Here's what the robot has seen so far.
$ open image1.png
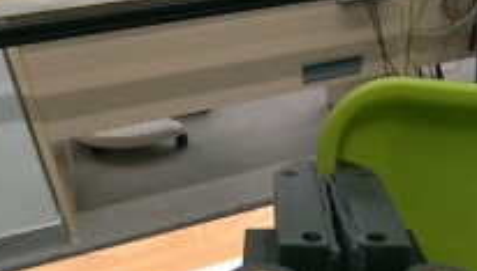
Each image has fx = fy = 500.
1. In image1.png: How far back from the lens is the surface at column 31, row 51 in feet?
about 4.5ft
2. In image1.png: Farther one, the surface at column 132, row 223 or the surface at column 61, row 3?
the surface at column 132, row 223
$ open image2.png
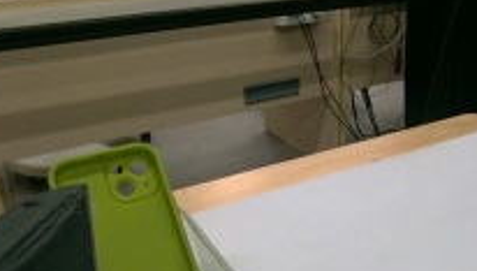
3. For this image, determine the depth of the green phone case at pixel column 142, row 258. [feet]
about 1.1ft
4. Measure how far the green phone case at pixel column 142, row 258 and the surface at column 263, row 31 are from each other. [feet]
about 4.6ft
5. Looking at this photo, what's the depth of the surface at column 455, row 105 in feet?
about 5.3ft
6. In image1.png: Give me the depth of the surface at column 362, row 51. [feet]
about 5.4ft
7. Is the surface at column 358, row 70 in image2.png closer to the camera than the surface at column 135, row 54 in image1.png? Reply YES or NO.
NO
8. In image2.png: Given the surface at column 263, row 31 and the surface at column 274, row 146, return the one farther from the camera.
the surface at column 274, row 146
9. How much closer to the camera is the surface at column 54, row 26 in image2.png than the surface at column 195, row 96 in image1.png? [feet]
1.6ft
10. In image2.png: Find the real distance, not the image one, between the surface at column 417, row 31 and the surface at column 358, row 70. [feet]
about 1.1ft
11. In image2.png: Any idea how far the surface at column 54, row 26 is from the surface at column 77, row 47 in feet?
about 1.2ft
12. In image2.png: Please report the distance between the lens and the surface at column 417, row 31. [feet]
about 5.2ft
